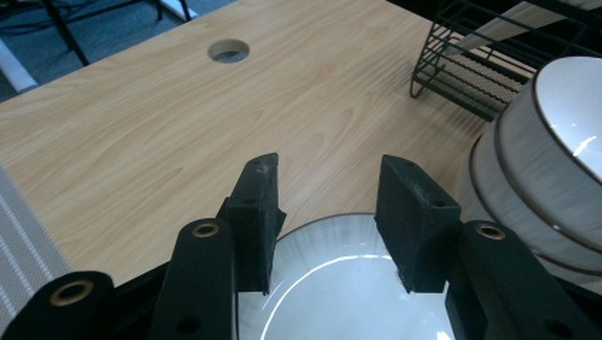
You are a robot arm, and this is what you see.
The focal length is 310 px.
- Check the photo: how much farther is the spot at pixel (78,136) than the plate located at (341,282)?
(A) 38 mm
(B) 19 mm
(C) 77 mm
- (C)
- Please report the distance between the lens and the spot at pixel (162,27).
(A) 1452 mm
(B) 2865 mm
(C) 5651 mm
(D) 736 mm
- (A)
- The spot at pixel (78,136) and the spot at pixel (266,279): distance?
(A) 60 mm
(B) 632 mm
(C) 289 mm
(D) 132 mm
- (C)
- the depth at the spot at pixel (94,40)?
(A) 1379 mm
(B) 2975 mm
- (A)
